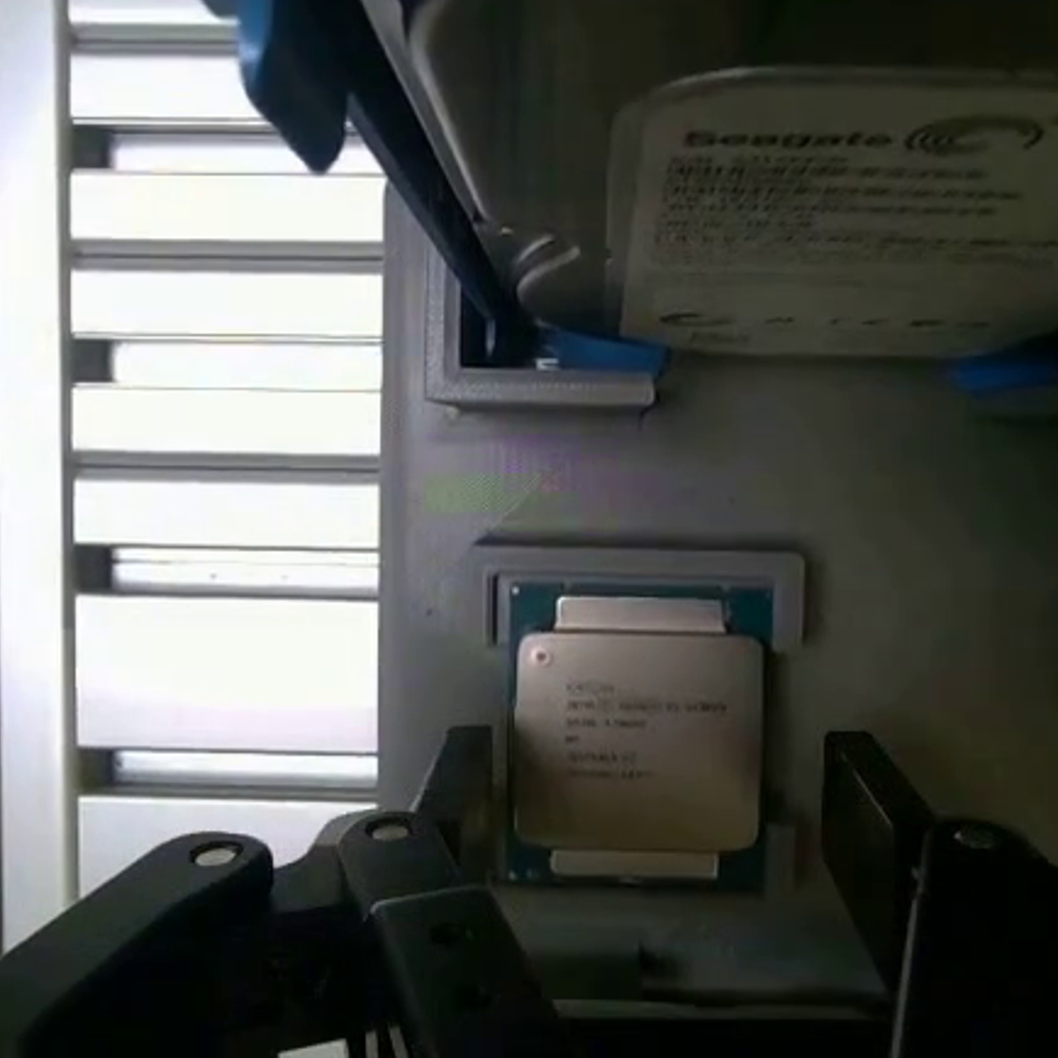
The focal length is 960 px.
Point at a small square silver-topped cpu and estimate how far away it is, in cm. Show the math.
Position in the image: (637, 722)
Edge pixels: (516, 738), (762, 744)
Size in the image = √((762 - 516)² + (744 - 738)²) = 246 px
Real size ≈ 4.1 cm
Distance from the camera = focal length × real size / size in the image = 960 × 4.1 / 246 = 16.0 cm
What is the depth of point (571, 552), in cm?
16.6
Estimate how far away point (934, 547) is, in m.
0.17
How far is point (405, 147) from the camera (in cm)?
6.9
